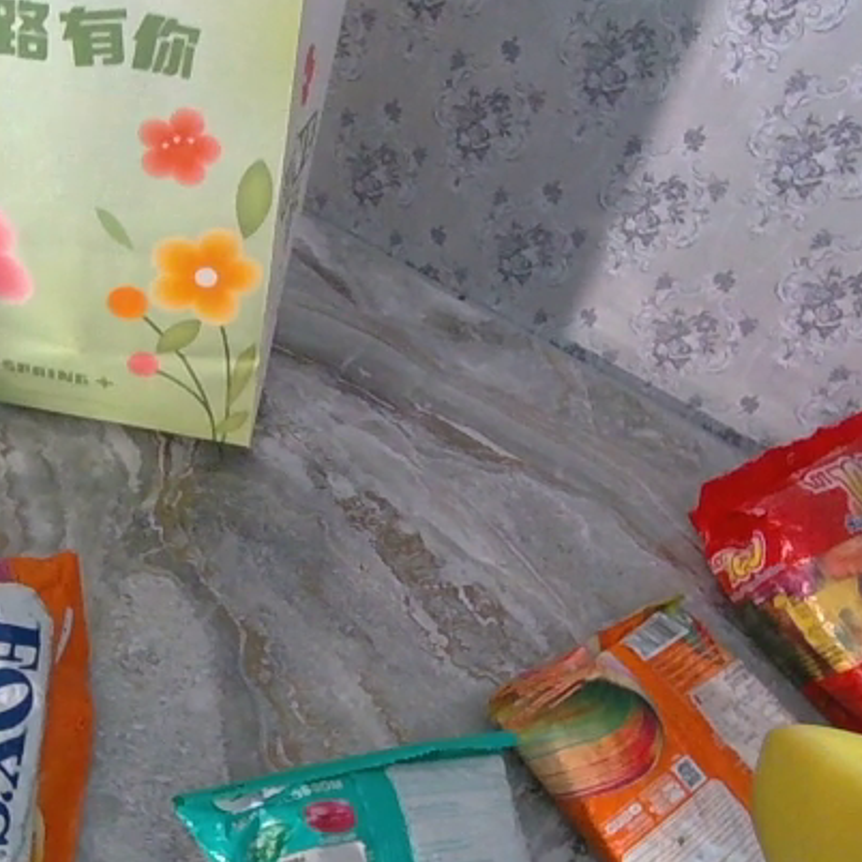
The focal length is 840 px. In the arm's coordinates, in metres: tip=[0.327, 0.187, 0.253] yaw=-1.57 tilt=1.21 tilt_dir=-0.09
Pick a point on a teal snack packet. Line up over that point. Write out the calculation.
Teal snack packet: pixel (387, 852)
Spot straight below the gripper: below the image
Gap right in the image: about 0.060 m
Gap up in the image: about 0.057 m
Image right, in the arm's axes = (cos(yaw), sin(yaw)) = (cos(-1.57), sin(-1.57)) = (0.001, -1.000)
Image up, in the arm's axes = (-sin(yaw), cos(yaw)) = (1.000, 0.001)
Move = gap right * image right + gap up * image up = 0.060 * (0.001, -1.000) + 0.057 * (1.000, 0.001) = (0.057, -0.060) m
New position = tip + move = (0.327, 0.187) + (0.057, -0.060) = (0.384, 0.127) m
Length of the move = sqrt(0.057^2 + (-0.060)^2) = 0.083 m
Lined up already (within 0.02 m)? 0.083 >= 0.02, so no
